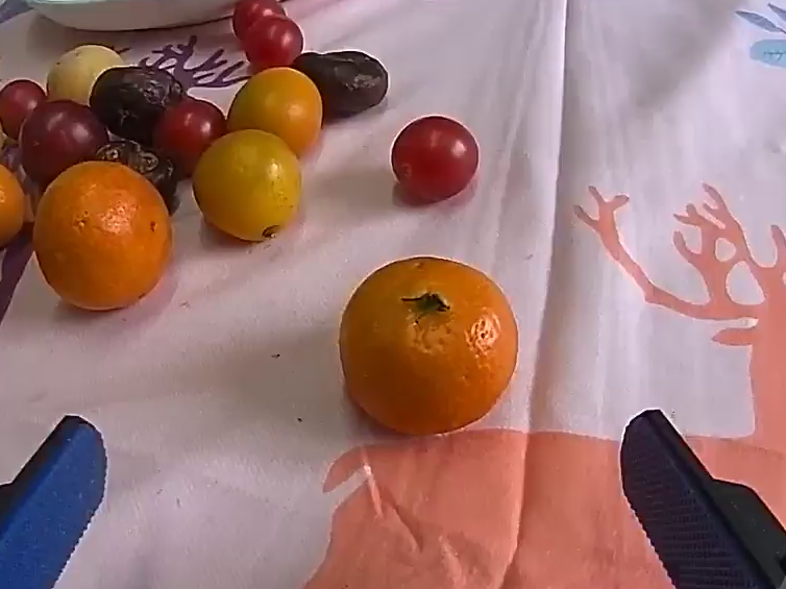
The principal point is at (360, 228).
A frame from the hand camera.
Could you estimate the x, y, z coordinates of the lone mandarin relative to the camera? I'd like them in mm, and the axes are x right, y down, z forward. 13, 23, 140
